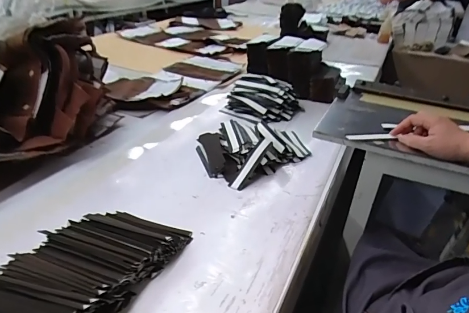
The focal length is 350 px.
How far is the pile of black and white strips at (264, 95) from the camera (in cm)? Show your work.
Endpoints: (231, 89), (302, 109)
Real size ≈ 21.0 cm
Size in the image = √((302 − 231)² + (109 − 89)²) = 74 px
Distance = focal length × real size ÷ size in the image = 350 × 21.0 ÷ 74 = 99.3 cm
